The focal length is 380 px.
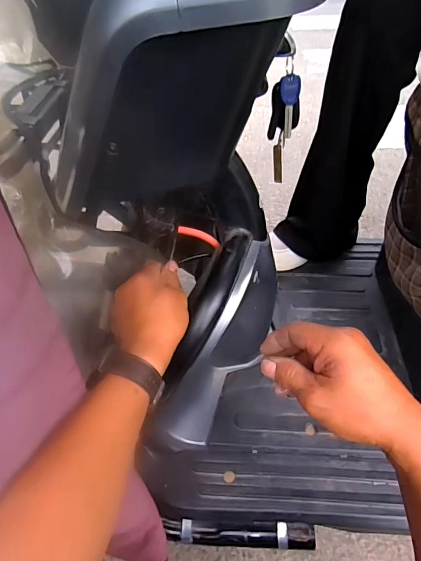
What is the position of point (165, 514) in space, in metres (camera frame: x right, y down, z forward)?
(-0.062, 0.317, 0.513)

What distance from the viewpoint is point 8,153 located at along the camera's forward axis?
357mm

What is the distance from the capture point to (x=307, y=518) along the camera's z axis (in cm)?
48.9

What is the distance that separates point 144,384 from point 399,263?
0.387 m

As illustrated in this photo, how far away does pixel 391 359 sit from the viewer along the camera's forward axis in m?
0.637

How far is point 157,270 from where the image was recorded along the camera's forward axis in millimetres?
440

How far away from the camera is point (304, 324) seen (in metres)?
0.343

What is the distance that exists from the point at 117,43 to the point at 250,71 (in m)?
0.108

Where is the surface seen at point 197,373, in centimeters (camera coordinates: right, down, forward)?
(-2.1, 15.2, 62.1)

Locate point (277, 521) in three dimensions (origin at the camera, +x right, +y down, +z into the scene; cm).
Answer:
(8.8, 31.8, 49.9)

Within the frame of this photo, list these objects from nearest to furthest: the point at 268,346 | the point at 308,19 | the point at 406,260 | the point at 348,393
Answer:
the point at 348,393
the point at 268,346
the point at 406,260
the point at 308,19

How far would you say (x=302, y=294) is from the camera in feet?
2.461

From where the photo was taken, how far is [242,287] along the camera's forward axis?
17.62 inches

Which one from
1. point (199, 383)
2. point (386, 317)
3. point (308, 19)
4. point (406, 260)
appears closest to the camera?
point (406, 260)

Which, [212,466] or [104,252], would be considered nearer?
[104,252]

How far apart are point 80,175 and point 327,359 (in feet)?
0.903

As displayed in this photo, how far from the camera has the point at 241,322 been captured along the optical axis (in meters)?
0.570

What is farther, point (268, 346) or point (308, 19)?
point (308, 19)

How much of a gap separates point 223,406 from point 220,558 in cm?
28.3

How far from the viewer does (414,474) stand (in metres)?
0.271

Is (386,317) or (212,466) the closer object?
(212,466)

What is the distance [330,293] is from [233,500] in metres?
0.416

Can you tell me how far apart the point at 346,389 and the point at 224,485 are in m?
0.321
